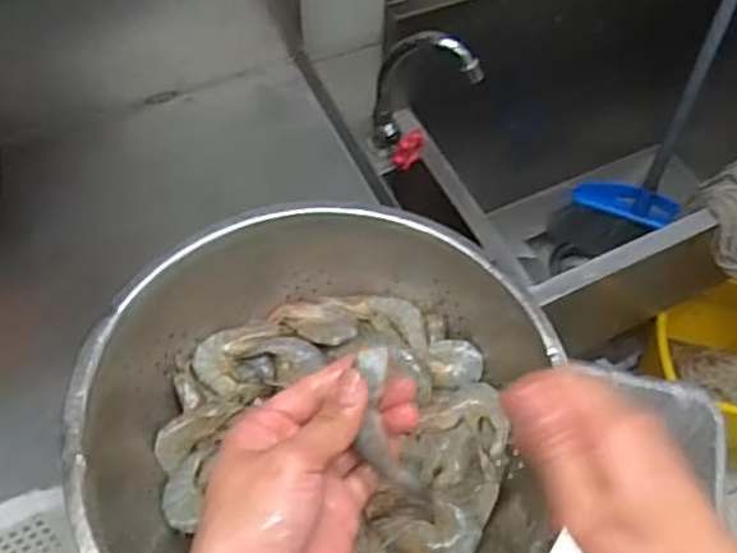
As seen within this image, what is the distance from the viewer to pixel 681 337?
1.48m

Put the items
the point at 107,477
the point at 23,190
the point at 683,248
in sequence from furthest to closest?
the point at 683,248
the point at 23,190
the point at 107,477

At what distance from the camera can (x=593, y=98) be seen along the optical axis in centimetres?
110.7

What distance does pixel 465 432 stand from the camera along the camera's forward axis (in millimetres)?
576

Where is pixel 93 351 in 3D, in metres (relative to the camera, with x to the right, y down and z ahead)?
(-0.185, 0.051, 0.533)

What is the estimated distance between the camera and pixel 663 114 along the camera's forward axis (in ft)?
3.66

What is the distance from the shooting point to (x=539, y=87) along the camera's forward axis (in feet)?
3.54

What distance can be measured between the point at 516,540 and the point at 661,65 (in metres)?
0.79

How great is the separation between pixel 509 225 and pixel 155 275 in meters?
0.88

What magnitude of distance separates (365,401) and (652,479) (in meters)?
0.15

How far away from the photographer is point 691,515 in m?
0.36

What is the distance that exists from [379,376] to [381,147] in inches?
24.00

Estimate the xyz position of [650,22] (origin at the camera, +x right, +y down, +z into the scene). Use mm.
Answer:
(387, -349, 1029)

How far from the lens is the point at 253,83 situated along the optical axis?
2.790ft

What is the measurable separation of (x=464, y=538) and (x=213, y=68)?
56.8 centimetres

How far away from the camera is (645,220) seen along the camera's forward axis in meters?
1.25

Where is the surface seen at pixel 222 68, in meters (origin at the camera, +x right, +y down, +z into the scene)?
(-0.159, -0.228, 0.852)

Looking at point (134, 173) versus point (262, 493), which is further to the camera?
point (134, 173)

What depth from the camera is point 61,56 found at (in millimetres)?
769

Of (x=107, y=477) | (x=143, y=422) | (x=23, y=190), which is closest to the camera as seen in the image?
(x=107, y=477)

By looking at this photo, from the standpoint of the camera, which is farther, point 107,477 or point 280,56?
point 280,56

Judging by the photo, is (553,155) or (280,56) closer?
(280,56)

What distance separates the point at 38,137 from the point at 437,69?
48.6cm
